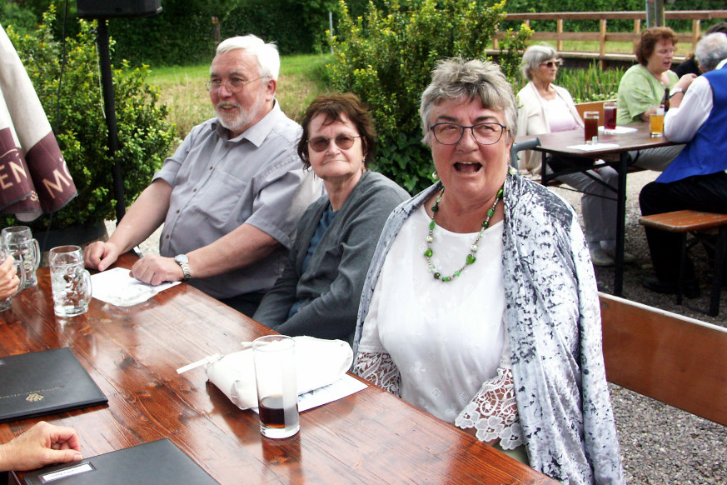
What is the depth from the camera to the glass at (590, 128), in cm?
495.2
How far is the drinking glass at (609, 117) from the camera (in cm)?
542.7
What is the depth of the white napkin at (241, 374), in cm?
176.3
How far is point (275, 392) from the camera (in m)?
1.410
